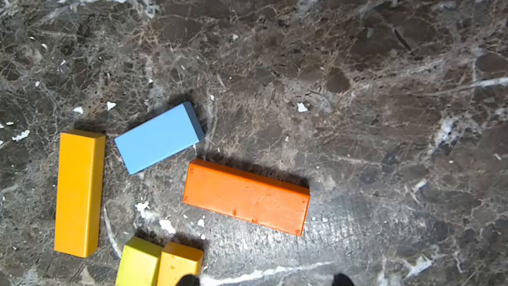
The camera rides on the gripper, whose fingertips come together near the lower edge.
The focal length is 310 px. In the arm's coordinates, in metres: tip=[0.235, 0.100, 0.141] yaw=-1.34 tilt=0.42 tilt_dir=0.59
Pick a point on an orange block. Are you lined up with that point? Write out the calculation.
Orange block: pixel (264, 201)
Spot straight below the gripper: (291, 170)
Error right in the image ≈ -0.018 m
Error up in the image ≈ -0.018 m
Image right, in the arm's axes = (cos(yaw), sin(yaw)) = (cos(-1.34), sin(-1.34)) = (0.229, -0.973)
Image up, in the arm's axes = (-sin(yaw), cos(yaw)) = (0.973, 0.229)
Move = error right × image right + error up × image up = -0.018 × (0.229, -0.973) + (-0.018) × (0.973, 0.229) = (-0.022, 0.013) m
Goal = tip + move = (0.235, 0.100) + (-0.022, 0.013) = (0.213, 0.113) m
Length of the move = √((-0.022)² + 0.013²) = 0.026 m
Lined up (within 0.02 m)? 0.026 ≥ 0.02, so no
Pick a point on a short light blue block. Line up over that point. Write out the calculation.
Short light blue block: pixel (172, 132)
Spot straight below the gripper: (291, 170)
Error right in the image ≈ -0.084 m
Error up in the image ≈ 0.025 m
Image right, in the arm's axes = (cos(yaw), sin(yaw)) = (cos(-1.34), sin(-1.34)) = (0.229, -0.973)
Image up, in the arm's axes = (-sin(yaw), cos(yaw)) = (0.973, 0.229)
Move = error right × image right + error up × image up = -0.084 × (0.229, -0.973) + 0.025 × (0.973, 0.229) = (0.005, 0.087) m
Goal = tip + move = (0.235, 0.100) + (0.005, 0.087) = (0.240, 0.187) m
Length of the move = √(0.005² + 0.087²) = 0.087 m
Lined up before moving (within 0.02 m)? 0.087 ≥ 0.02, so no
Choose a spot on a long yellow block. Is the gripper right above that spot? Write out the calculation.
Long yellow block: pixel (80, 168)
Spot straight below the gripper: (291, 170)
Error right in the image ≈ -0.157 m
Error up in the image ≈ -0.003 m
Image right, in the arm's axes = (cos(yaw), sin(yaw)) = (cos(-1.34), sin(-1.34)) = (0.229, -0.973)
Image up, in the arm's axes = (-sin(yaw), cos(yaw)) = (0.973, 0.229)
Move = error right × image right + error up × image up = -0.157 × (0.229, -0.973) + (-0.003) × (0.973, 0.229) = (-0.039, 0.152) m
Goal = tip + move = (0.235, 0.100) + (-0.039, 0.152) = (0.196, 0.252) m
Length of the move = √((-0.039)² + 0.152²) = 0.157 m
Lined up (within 0.02 m)? 0.157 ≥ 0.02, so no
